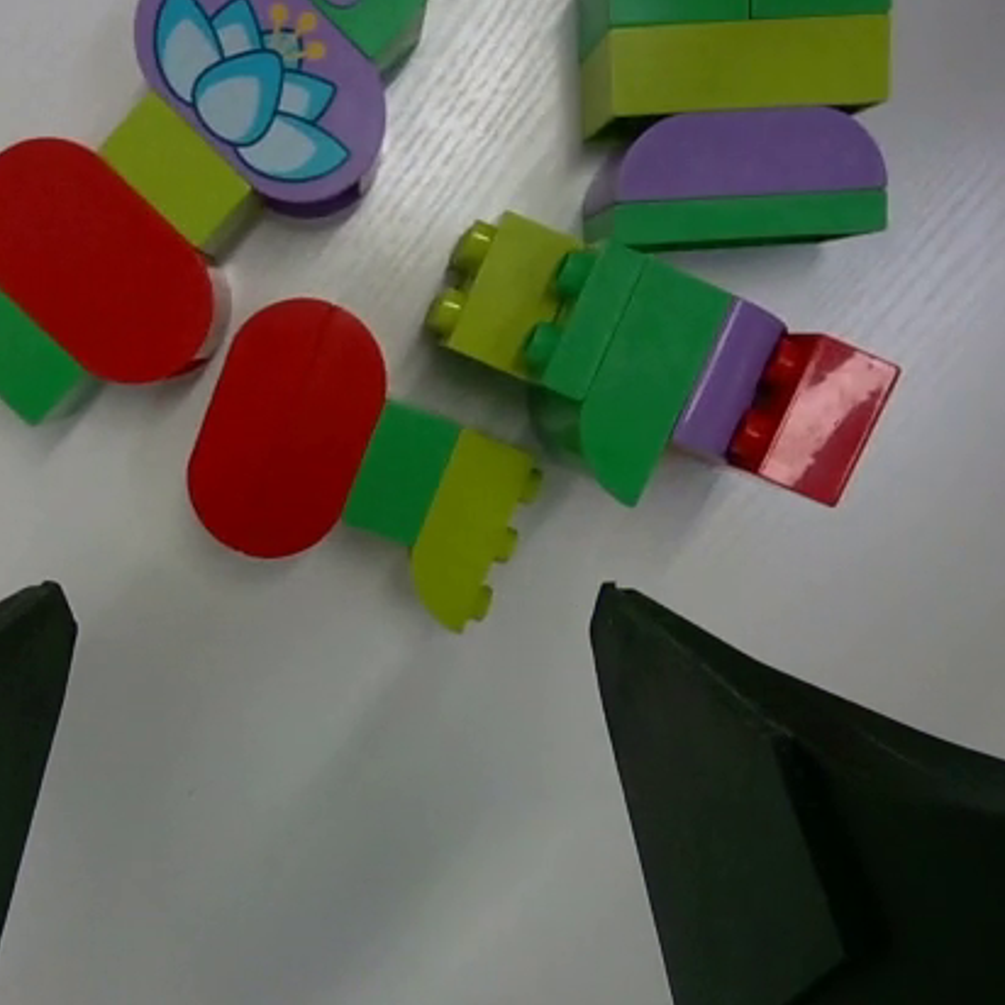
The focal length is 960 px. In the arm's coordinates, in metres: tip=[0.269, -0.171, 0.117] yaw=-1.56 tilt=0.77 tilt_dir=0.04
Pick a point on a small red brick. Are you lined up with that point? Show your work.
Small red brick: at (813, 418)
Spot straight below the gripper: (351, 530)
Error right in the picture ≈ 0.096 m
Error up in the picture ≈ 0.027 m
Picture right, in the arm's axes = (cos(yaw), sin(yaw)) = (cos(-1.56), sin(-1.56)) = (0.011, -1.000)
Picture up, in the arm's axes = (-sin(yaw), cos(yaw)) = (1.000, 0.011)
Move = error right × picture right + error up × picture up = 0.096 × (0.011, -1.000) + 0.027 × (1.000, 0.011) = (0.028, -0.096) m
Goal = tip + move = (0.269, -0.171) + (0.028, -0.096) = (0.297, -0.267) m
Length of the move = √(0.028² + (-0.096)²) = 0.100 m
Lined up (within 0.02 m)? 0.100 ≥ 0.02, so no
